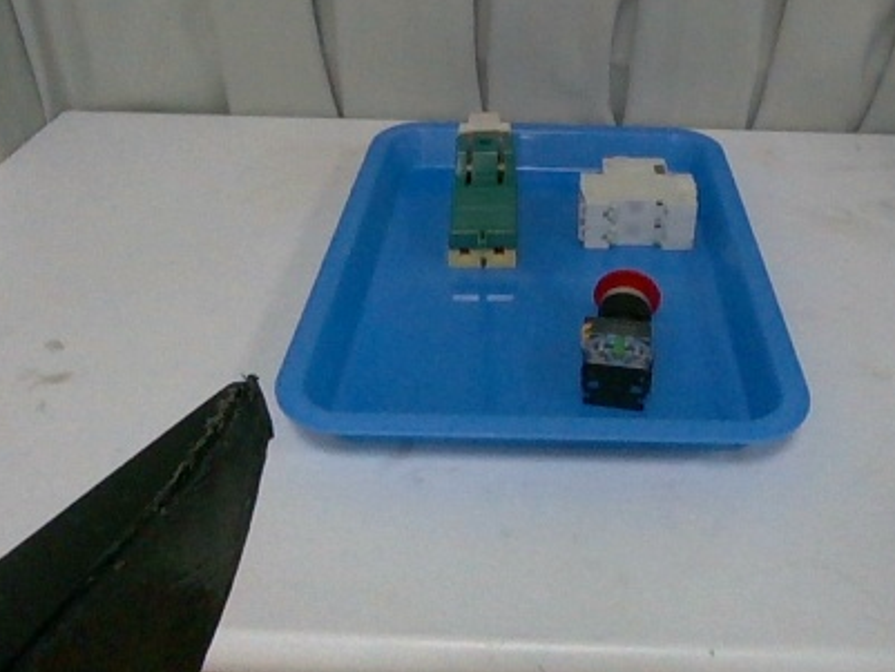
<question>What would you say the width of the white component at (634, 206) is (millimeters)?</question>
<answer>77</answer>
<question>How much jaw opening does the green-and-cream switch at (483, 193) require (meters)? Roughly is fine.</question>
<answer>0.04</answer>
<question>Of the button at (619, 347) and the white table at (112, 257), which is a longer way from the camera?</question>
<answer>white table</answer>
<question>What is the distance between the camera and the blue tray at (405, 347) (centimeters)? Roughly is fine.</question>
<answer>51</answer>
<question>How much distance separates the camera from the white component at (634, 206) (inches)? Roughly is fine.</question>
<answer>23</answer>
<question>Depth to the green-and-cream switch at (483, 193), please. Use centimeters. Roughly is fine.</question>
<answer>59</answer>
